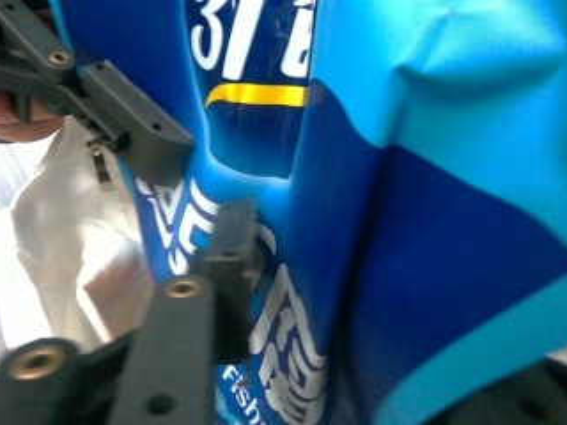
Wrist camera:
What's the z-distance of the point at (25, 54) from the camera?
About 11.7 cm

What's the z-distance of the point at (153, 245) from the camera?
About 15.1 cm

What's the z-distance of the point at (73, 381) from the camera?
About 5.4 cm

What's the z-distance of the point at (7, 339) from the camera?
About 23.3 cm

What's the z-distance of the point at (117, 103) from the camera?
About 11.3 cm

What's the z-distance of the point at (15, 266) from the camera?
About 13.8 cm

